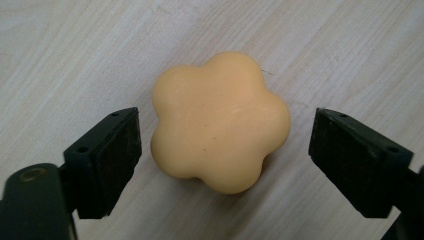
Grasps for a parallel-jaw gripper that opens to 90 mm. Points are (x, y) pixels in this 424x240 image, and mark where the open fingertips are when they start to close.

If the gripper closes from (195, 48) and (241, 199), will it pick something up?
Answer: Yes

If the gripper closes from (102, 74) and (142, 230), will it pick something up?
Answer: No

